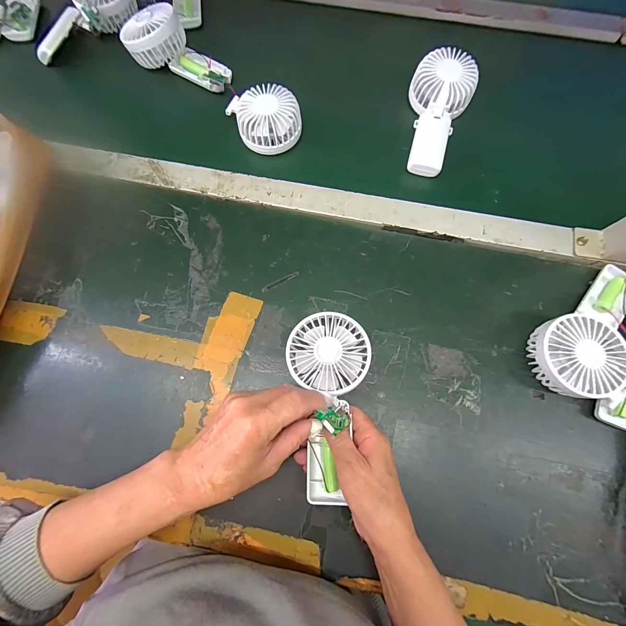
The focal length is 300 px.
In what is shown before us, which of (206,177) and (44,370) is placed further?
(206,177)

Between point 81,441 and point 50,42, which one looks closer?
point 81,441

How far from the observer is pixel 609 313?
352 millimetres

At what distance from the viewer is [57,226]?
1.262 ft

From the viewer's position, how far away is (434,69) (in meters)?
0.41

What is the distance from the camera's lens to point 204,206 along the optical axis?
407 mm

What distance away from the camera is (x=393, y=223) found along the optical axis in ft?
1.29

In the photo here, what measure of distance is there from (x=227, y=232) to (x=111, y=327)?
184 mm

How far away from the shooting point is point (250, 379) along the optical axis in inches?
13.70

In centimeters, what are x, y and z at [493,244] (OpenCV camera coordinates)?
(23.4, -8.9, 38.8)

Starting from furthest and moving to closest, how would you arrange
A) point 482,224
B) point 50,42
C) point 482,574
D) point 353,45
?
1. point 353,45
2. point 50,42
3. point 482,224
4. point 482,574

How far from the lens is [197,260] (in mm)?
385

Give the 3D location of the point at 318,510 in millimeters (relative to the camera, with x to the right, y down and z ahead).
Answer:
(6, 204, 309)

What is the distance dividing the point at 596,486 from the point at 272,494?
341 millimetres

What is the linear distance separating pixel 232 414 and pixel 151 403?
0.16 metres

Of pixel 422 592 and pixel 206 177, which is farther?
pixel 206 177

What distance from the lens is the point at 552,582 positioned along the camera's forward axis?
291 millimetres

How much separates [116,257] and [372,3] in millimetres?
602

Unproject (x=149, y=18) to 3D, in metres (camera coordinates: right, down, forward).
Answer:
(-0.234, -0.420, 0.426)

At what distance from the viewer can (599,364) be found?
307 mm

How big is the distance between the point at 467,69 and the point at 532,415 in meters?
0.46

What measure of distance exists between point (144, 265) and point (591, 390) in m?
0.52

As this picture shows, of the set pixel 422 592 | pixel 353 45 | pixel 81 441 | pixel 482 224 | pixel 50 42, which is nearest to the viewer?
pixel 422 592
